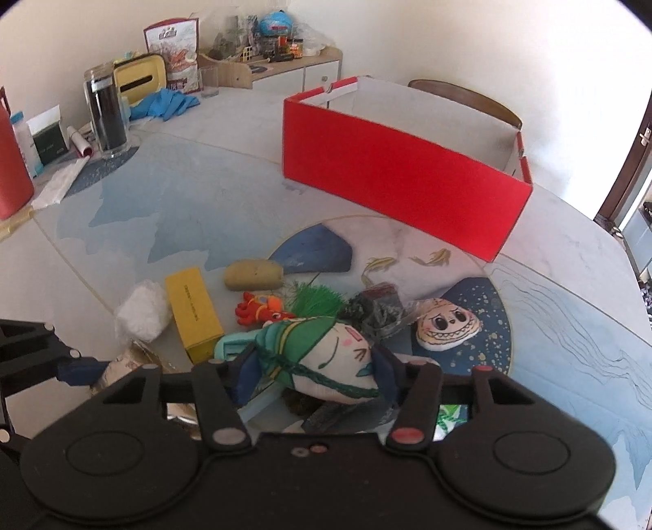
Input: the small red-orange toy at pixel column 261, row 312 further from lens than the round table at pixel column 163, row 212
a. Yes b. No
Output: b. No
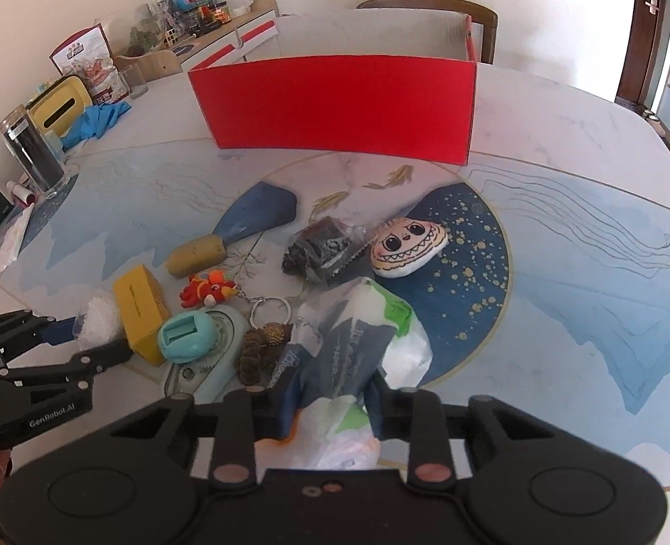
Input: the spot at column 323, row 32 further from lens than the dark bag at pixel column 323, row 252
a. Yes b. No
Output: a. Yes
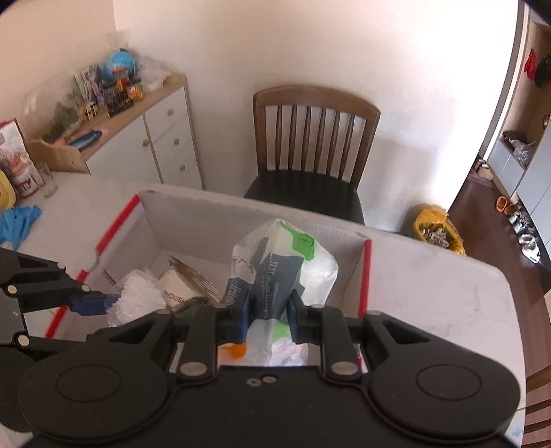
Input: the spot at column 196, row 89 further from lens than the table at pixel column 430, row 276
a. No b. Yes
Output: b. Yes
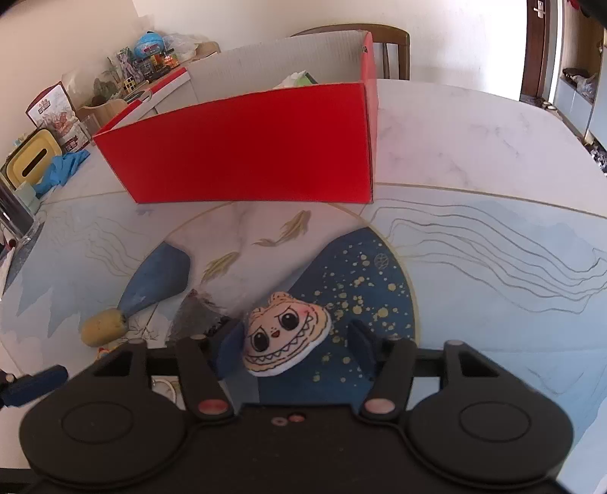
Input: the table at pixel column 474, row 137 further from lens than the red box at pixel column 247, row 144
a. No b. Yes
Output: b. Yes
